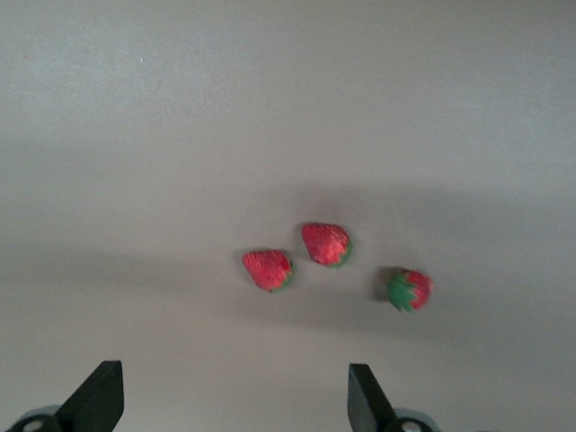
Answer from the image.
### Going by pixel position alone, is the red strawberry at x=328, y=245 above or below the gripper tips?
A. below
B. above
B. above

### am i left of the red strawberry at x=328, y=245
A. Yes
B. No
A. Yes

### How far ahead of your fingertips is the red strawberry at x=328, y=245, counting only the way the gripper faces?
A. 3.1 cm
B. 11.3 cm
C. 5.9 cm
B. 11.3 cm

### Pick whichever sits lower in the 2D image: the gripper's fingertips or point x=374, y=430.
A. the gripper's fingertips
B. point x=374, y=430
B. point x=374, y=430

